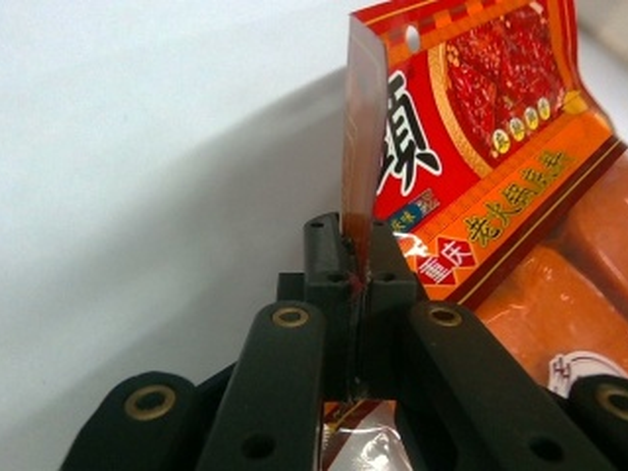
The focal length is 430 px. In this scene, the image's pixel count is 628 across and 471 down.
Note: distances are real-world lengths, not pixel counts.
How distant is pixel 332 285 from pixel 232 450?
3.8 cm

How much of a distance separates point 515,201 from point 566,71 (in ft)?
0.248

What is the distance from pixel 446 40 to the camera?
129 mm

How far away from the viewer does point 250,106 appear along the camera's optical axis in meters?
0.158

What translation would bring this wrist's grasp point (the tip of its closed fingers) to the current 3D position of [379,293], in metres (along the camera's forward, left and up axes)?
(-0.034, -0.006, -0.003)

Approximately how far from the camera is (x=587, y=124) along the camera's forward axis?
179 mm

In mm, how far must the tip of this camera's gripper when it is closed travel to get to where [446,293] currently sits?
33

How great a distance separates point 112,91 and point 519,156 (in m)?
0.146

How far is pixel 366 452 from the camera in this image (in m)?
0.095

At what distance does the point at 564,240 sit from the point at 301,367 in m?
0.140

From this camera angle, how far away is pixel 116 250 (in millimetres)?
121

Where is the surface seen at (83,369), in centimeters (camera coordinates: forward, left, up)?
(10.5, 5.8, -3.4)

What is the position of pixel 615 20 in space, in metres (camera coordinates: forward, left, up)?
(0.220, -0.153, 0.109)

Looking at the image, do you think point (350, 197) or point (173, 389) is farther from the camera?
point (350, 197)

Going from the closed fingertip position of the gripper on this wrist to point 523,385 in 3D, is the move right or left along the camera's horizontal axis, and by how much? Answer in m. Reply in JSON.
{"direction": "right", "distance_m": 0.022}

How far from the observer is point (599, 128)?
7.14 inches

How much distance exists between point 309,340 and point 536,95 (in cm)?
15.0

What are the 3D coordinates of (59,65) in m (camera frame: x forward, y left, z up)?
(0.146, 0.089, 0.059)

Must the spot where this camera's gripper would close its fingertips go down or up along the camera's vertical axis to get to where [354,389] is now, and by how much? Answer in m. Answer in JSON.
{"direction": "down", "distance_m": 0.023}

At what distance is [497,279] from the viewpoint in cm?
13.6

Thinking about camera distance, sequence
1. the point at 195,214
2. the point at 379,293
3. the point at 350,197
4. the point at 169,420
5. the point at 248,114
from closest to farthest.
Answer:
the point at 169,420, the point at 379,293, the point at 350,197, the point at 195,214, the point at 248,114

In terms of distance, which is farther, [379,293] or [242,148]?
[242,148]

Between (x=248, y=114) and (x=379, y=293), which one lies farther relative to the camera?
(x=248, y=114)

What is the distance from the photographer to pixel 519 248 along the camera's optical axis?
0.143 m

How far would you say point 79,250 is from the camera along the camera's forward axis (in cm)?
11.8

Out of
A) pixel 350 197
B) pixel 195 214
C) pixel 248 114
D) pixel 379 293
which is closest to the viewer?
pixel 379 293

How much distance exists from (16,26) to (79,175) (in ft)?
0.228
